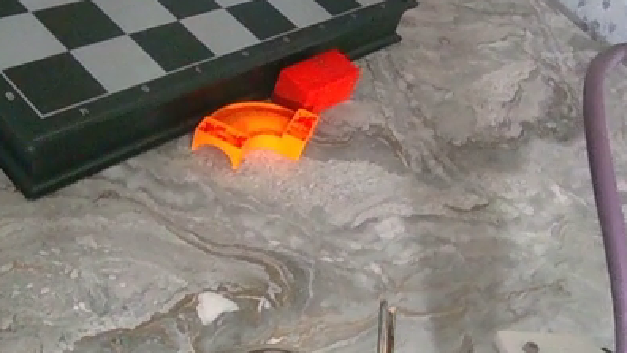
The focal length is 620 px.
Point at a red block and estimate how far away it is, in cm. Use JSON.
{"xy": [319, 83], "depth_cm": 44.7}
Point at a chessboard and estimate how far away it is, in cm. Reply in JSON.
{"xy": [79, 46], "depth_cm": 36.7}
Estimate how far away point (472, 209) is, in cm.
45.8
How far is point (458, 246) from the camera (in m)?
0.427
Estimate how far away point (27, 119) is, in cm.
31.8
